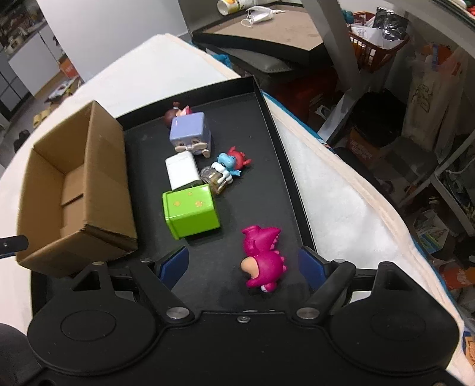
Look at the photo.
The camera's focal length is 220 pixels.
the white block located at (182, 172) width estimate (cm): 3.7
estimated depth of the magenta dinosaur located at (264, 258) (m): 0.201
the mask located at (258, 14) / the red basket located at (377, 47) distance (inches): 16.2
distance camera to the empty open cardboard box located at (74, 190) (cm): 28.9
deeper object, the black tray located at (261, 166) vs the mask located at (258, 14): mask
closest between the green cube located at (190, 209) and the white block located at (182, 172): green cube
